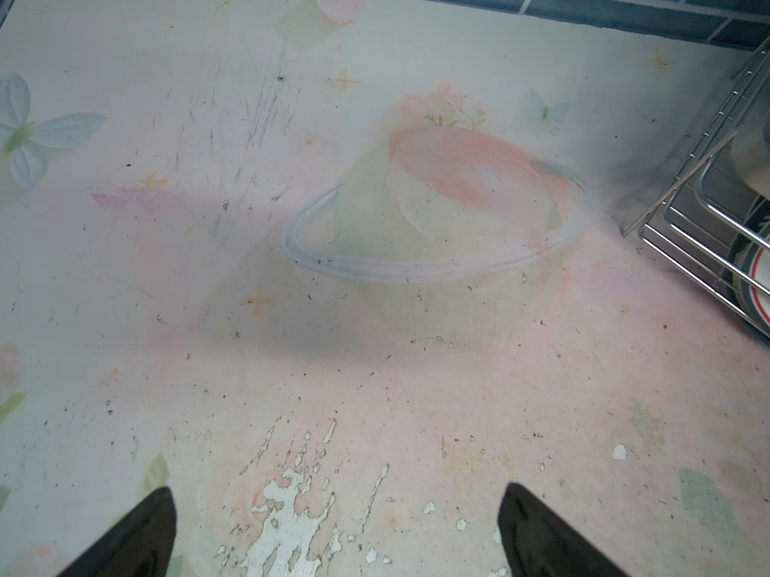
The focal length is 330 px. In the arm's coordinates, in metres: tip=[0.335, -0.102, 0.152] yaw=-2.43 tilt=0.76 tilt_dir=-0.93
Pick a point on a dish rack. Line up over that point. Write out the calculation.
Dish rack: at (685, 226)
Going straight down, the gripper lands at: (318, 450)
Offset right in the image ≈ 0.323 m
Offset up in the image ≈ 0.171 m
Image right, in the arm's axes = (cos(yaw), sin(yaw)) = (cos(-2.43), sin(-2.43)) = (-0.757, -0.653)
Image up, in the arm's axes = (-sin(yaw), cos(yaw)) = (0.653, -0.757)
Move = offset right · image right + offset up · image up = 0.323 · (-0.757, -0.653) + 0.171 · (0.653, -0.757) = (-0.133, -0.340) m
Target = tip + move = (0.335, -0.102) + (-0.133, -0.340) = (0.202, -0.442) m
Distance to move = √((-0.133)² + (-0.340)²) = 0.365 m
Lined up before the move (within 0.02 m)? 0.365 ≥ 0.02, so no
